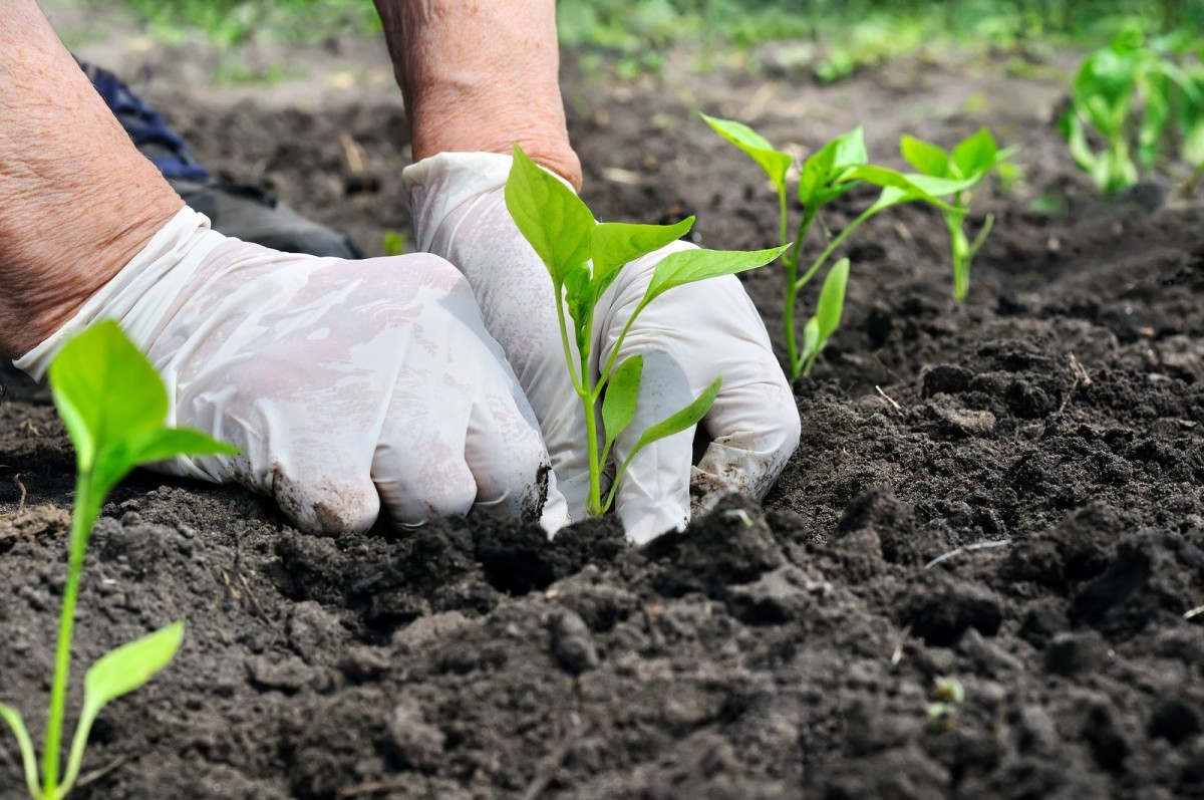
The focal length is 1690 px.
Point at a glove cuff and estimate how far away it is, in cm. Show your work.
Location: (136, 288)
Edges: (30, 374), (211, 230)
Size in pixels = √((211 − 30)² + (374 − 230)²) = 231 px
True size ≈ 7.7 cm
Distance from the camera = focal length × true size / size in pixels = 1690 × 7.7 / 231 = 56.3 cm
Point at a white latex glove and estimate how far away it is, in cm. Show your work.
Location: (329, 380)
Edges: (102, 289), (560, 497)
Size in pixels = √((560 − 102)² + (497 − 289)²) = 503 px
True size ≈ 15.8 cm
Distance from the camera = focal length × true size / size in pixels = 1690 × 15.8 / 503 = 53.1 cm
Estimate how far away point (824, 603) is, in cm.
44.5
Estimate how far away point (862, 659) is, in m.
0.427
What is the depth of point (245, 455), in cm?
52.0
